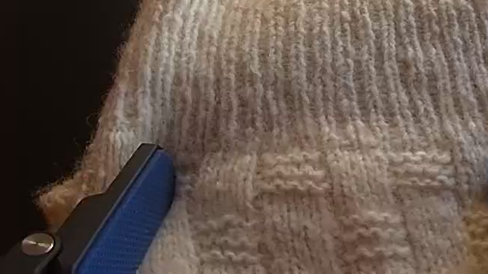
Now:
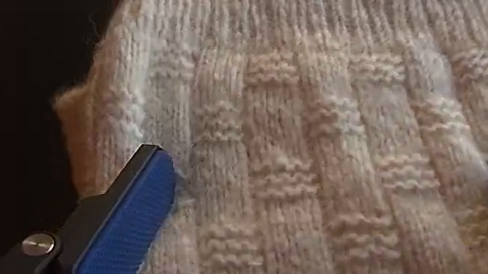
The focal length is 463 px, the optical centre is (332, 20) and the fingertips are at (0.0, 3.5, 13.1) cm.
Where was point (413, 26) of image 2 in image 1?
[461, 110]
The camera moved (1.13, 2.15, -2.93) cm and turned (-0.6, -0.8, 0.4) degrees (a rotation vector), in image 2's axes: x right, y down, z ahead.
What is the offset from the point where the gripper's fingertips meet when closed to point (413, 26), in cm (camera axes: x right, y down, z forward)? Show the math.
Same point in image 1: (461, 110)
Lens distortion: small
Corrected for the turn = (461, 110) rotated by (0.6, 0.8, -0.4) degrees = (468, 104)
Shift in y = 104 − 26 = 78 px
Pixels from centre = 104 − 20 = 84 px
Depth = (focal length × move down − pixels from centre × move ahead) / shift = (463 × 2.15 − 84 × (-2.93)) / 78 = (995.45 − (-246.12)) / 78 = 1241.57 / 78 = 15.9 cm
Right of the camera = (x − centre x) × depth / focal length = (413 − 332) × 15.9 / 463 = 2.8 cm
Down from the camera = (y − centre y) × depth / focal length = (26 − 20) × 15.9 / 463 = 0.2 cm
From the fingertips = (right, down, depth) − fingertips = (2.8, 0.2, 15.9) − (0.0, 3.5, 13.1) = (2.8, -3.3, 2.8) cm
Between the fingers? no
